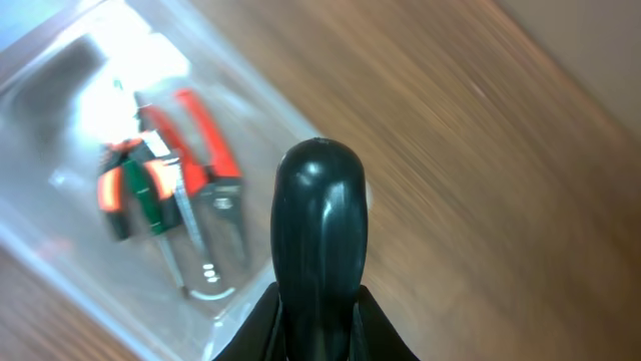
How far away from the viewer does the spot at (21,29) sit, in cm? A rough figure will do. Maybe 30 cm.
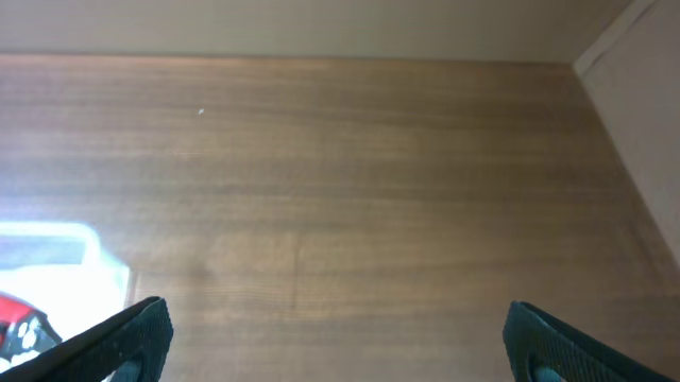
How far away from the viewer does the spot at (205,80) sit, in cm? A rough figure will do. Maybe 50 cm.
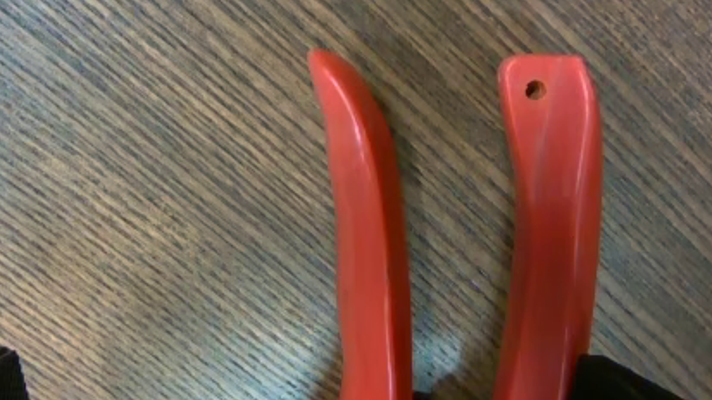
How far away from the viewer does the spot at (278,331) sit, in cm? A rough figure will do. Maybe 12 cm.
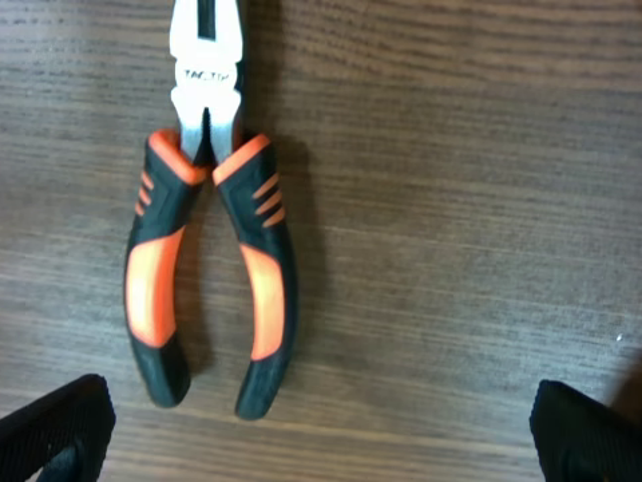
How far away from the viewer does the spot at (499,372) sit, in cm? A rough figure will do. Maybe 14 cm.
